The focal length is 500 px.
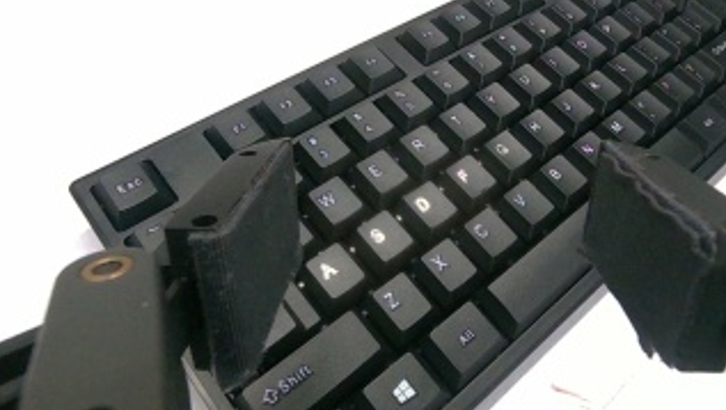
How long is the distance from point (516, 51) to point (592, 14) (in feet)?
0.173

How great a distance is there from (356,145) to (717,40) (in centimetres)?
17.9

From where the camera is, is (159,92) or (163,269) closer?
(163,269)

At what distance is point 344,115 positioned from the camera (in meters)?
0.175

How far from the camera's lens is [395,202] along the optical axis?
0.164 meters

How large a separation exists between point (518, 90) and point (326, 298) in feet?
0.363

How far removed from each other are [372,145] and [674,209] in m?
0.108

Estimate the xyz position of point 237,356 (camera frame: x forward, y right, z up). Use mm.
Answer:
(83, -21, -25)

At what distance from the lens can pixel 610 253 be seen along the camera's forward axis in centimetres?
9.4

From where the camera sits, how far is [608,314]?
163 millimetres

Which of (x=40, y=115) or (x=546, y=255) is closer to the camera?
(x=546, y=255)

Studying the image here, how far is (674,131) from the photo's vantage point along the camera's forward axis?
7.24 inches

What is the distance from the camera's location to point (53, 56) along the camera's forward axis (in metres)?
0.210

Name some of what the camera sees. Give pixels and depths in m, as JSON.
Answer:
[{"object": "black keyboard", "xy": [475, 163], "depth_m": 0.169}]

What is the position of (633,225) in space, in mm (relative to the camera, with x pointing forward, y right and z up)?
(86, 49, -4)

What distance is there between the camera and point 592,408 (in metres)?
0.146

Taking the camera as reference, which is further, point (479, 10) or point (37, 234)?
point (479, 10)

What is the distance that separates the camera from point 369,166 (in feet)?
0.541
